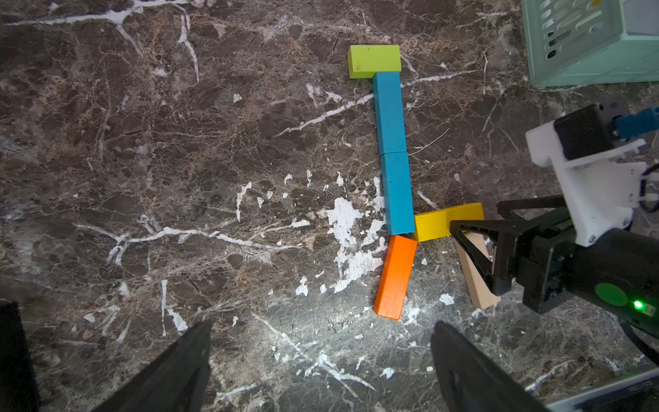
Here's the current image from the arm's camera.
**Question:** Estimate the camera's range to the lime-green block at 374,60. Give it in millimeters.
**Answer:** 270 millimeters

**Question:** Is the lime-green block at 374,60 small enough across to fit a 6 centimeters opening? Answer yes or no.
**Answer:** yes

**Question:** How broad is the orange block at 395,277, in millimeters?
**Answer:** 33 millimeters

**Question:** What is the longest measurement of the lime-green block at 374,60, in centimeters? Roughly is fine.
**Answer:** 6 centimeters

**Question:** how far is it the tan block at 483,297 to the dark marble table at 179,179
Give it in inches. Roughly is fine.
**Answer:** 15 inches

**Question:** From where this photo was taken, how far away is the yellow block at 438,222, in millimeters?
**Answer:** 278 millimeters

